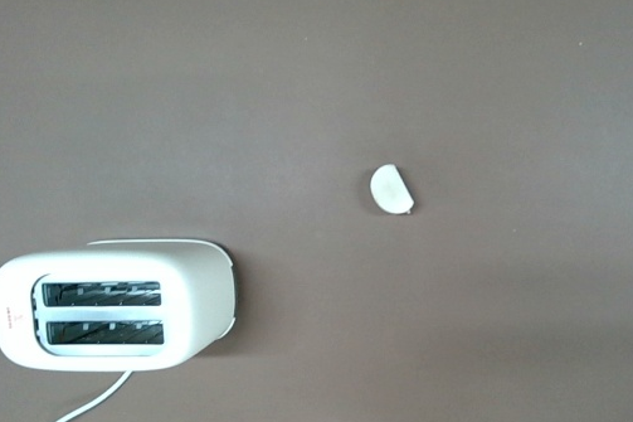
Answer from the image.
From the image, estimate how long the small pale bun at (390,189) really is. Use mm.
It measures roughly 65 mm.
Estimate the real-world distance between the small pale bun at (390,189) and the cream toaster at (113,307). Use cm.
~34.6 cm
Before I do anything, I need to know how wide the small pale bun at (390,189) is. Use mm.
44 mm, roughly.
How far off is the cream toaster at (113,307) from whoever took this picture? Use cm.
53.2 cm, roughly.
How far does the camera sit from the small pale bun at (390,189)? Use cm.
Somewhere near 60.5 cm.
